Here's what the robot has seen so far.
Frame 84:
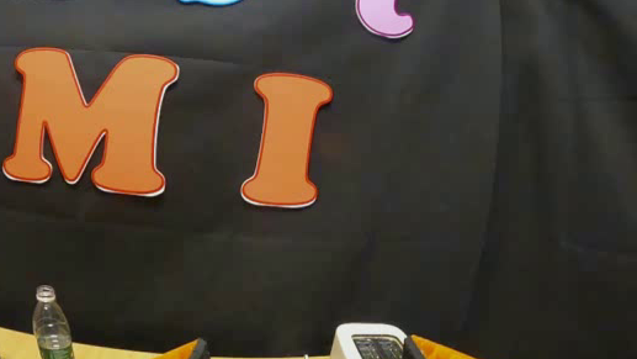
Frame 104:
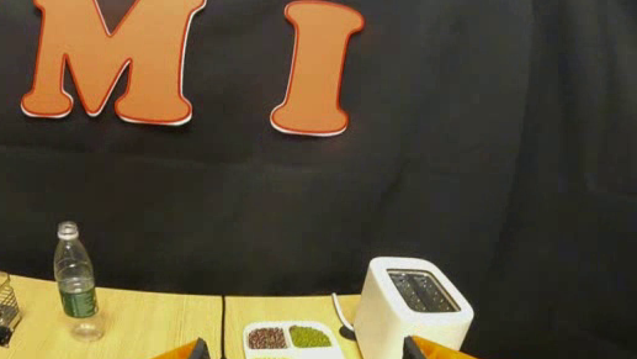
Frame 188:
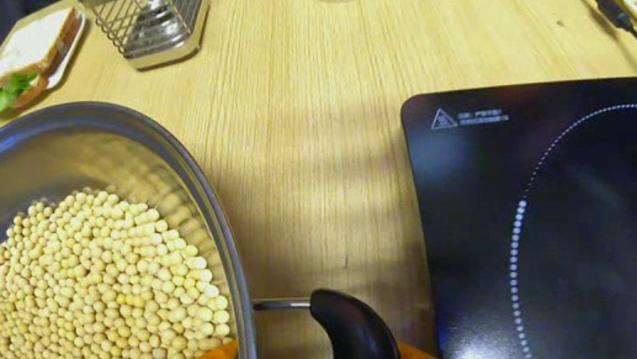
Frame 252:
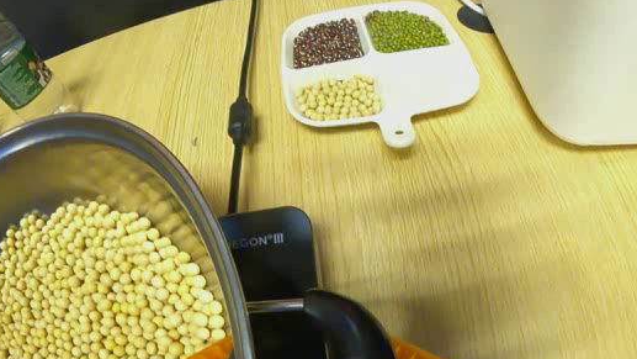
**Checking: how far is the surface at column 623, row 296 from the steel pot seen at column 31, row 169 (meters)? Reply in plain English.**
The estimated distance from the steel pot seen at column 31, row 169 to the surface at column 623, row 296 is 0.394 m.

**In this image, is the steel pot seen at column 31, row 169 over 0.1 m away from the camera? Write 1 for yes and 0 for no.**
1

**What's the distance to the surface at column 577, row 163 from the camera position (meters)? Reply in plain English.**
From where the picture was taken, the surface at column 577, row 163 is about 0.270 m away.

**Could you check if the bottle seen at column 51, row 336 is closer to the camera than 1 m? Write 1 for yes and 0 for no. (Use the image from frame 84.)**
1

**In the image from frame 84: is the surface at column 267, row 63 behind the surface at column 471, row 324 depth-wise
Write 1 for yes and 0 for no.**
0

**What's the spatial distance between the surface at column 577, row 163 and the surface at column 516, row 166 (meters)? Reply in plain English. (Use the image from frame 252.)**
Taking depth into account, the surface at column 577, row 163 and the surface at column 516, row 166 are 0.056 m apart.

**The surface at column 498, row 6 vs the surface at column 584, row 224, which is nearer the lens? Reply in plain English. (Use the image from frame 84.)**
Of the two, the surface at column 498, row 6 and the surface at column 584, row 224, the one nearest the camera is the surface at column 584, row 224.

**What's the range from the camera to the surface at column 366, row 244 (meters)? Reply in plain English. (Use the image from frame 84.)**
From the lens, the surface at column 366, row 244 is about 0.765 m away.

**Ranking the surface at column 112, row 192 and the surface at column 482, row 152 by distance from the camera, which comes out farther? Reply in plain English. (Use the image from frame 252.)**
Between the surface at column 112, row 192 and the surface at column 482, row 152, the one lying at greater depth is the surface at column 482, row 152.

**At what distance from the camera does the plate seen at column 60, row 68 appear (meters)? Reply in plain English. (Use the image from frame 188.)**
The estimated depth of the plate seen at column 60, row 68 from the camera is 0.292 m.

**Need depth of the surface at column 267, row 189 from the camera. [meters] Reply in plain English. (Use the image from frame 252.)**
The depth of the surface at column 267, row 189 is 0.314 m.

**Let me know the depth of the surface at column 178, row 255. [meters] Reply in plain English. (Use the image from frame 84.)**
The z-distance from the camera to the surface at column 178, row 255 is 0.666 m.

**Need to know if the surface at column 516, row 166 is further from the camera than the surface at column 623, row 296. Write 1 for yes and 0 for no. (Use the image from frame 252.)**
1

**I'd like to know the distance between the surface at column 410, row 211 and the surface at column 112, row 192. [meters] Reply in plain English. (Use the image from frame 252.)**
The surface at column 410, row 211 and the surface at column 112, row 192 are 0.198 m apart.

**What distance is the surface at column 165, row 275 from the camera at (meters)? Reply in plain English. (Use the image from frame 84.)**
The depth at the surface at column 165, row 275 is 0.662 m.

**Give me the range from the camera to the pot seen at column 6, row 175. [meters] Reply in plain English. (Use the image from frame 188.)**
From the lens, the pot seen at column 6, row 175 is about 0.176 m away.

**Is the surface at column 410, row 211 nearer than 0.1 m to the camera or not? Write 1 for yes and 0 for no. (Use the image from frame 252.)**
0

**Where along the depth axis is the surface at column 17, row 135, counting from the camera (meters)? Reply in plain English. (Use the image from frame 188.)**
The photo places the surface at column 17, row 135 at a depth of 0.165 m.

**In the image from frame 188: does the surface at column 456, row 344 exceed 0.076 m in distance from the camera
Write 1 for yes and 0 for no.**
1

